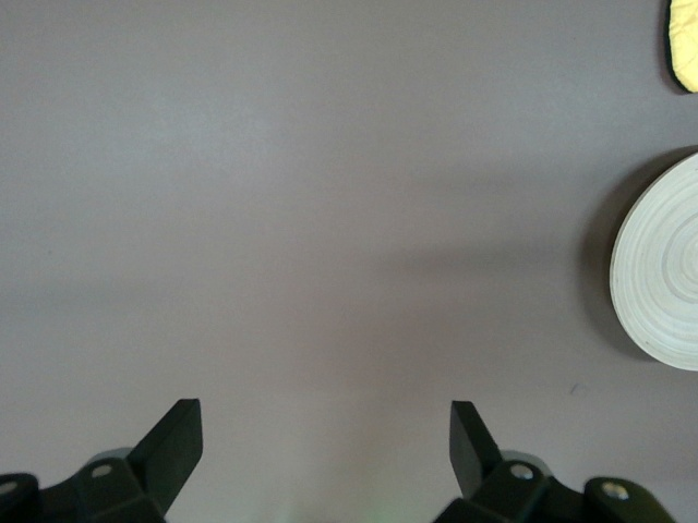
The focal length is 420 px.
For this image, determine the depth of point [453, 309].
0.583 meters.
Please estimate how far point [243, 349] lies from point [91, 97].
0.371 meters.
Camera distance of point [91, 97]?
0.508 meters.
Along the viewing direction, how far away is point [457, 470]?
0.137 meters.
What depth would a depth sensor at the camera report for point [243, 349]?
0.594 meters.
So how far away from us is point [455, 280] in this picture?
0.572 meters.
